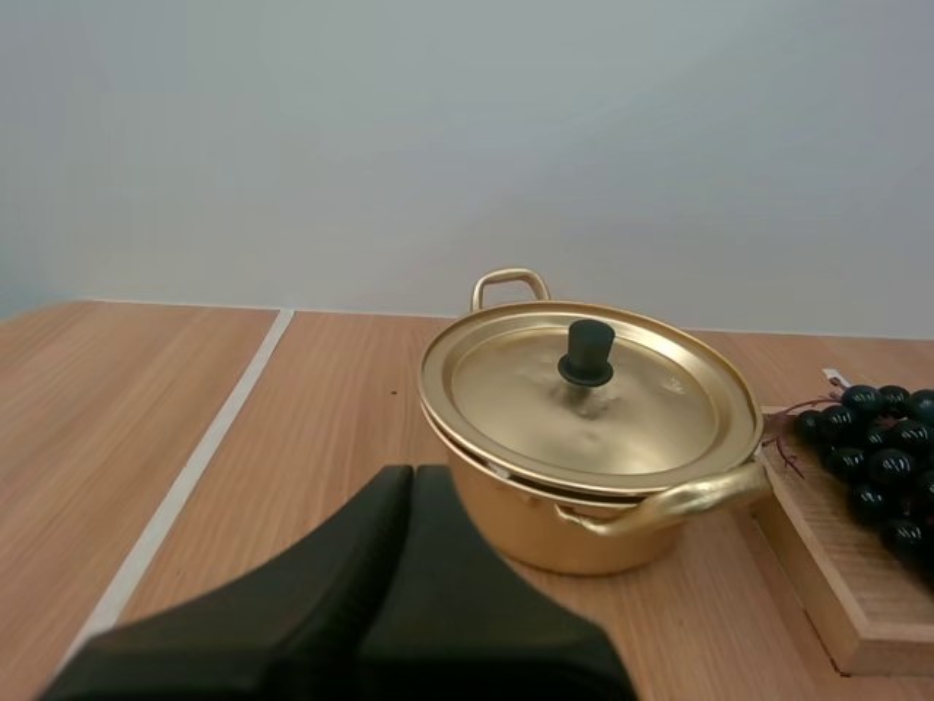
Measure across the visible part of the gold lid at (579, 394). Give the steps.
Real size ≈ 16.6 cm
Edges: (435, 339), (746, 459)
Size in the image = sqrt((746 - 435)^2 + (459 - 339)^2) = 333 px
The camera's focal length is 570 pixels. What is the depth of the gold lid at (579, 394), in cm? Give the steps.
Depth = focal length * real size / size in the image = 570 * 16.6 / 333 = 28.4 cm
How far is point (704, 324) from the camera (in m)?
0.504
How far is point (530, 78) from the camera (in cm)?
40.1
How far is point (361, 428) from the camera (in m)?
0.363
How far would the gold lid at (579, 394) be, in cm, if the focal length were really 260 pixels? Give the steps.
Depth = focal length * real size / size in the image = 260 * 16.6 / 333 = 13.0 cm
